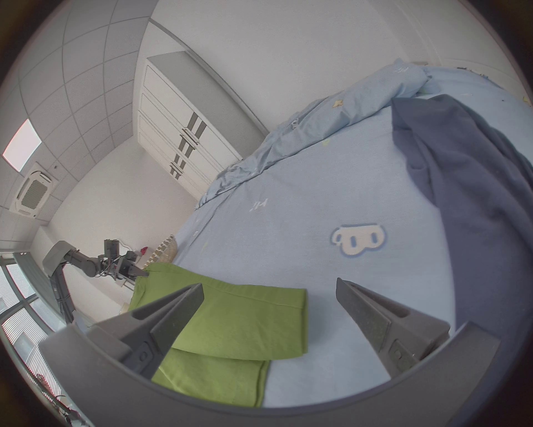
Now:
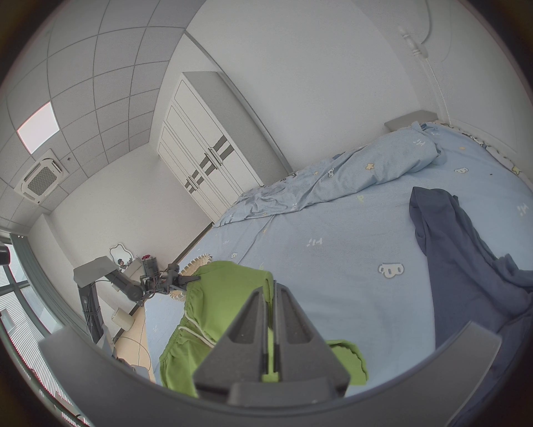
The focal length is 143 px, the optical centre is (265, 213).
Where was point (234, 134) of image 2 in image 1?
[205, 109]
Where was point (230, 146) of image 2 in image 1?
[202, 122]
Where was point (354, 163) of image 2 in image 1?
[320, 107]
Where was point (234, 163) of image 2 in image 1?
[209, 140]
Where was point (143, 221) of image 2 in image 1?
[137, 215]
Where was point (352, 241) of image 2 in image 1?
[300, 196]
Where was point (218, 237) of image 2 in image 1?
[194, 217]
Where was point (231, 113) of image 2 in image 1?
[202, 88]
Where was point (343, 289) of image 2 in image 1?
[267, 272]
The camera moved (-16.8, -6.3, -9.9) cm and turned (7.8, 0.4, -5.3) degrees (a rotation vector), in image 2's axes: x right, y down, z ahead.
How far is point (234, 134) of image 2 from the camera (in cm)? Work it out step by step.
Match in image 1: (205, 109)
Lens distortion: too large to triangulate
Depth: about 128.6 cm
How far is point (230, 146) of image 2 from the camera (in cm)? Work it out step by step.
Match in image 1: (202, 122)
Lens distortion: too large to triangulate
Depth: about 131.6 cm
